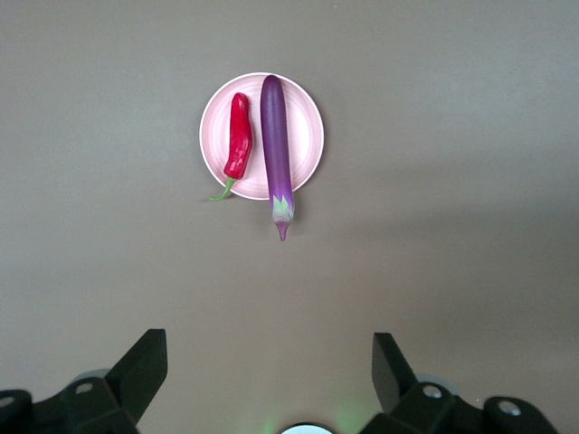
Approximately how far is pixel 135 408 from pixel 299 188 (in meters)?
0.493

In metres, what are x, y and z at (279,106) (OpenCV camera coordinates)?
(-0.020, -0.172, 0.525)

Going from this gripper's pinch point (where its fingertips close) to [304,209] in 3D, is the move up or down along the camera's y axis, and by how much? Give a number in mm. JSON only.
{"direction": "up", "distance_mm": 82}

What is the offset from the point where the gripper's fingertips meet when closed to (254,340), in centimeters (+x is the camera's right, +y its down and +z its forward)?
(-6.1, 16.3, 49.5)

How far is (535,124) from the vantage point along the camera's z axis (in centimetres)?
56.3

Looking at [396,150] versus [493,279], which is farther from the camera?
[493,279]

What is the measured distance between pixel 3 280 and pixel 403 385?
0.787 metres

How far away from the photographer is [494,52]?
542 mm

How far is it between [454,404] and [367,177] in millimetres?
511

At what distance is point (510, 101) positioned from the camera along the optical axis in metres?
0.557

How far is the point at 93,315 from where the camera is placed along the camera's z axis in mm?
658

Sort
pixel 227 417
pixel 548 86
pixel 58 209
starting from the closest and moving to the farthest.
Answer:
pixel 548 86 < pixel 58 209 < pixel 227 417

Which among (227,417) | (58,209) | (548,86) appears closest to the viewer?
(548,86)

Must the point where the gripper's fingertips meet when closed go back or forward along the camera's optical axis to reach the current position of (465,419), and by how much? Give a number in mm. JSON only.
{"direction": "back", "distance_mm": 65}

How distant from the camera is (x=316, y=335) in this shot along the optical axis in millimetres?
653

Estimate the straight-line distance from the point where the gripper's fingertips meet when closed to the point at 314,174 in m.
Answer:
0.451

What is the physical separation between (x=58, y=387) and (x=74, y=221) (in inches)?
13.72

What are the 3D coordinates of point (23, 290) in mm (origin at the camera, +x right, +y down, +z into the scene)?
(-503, 131, 652)

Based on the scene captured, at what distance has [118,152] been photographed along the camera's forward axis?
59.2cm

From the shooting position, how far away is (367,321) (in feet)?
2.111

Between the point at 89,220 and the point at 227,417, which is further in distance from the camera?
the point at 227,417

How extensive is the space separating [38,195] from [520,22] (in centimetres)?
84.1

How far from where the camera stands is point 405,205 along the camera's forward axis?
59.7 centimetres

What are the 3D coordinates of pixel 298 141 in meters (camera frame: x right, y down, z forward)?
(0.011, -0.130, 0.574)

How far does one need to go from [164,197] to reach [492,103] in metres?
0.565

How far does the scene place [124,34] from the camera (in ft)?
1.812

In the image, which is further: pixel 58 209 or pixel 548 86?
pixel 58 209
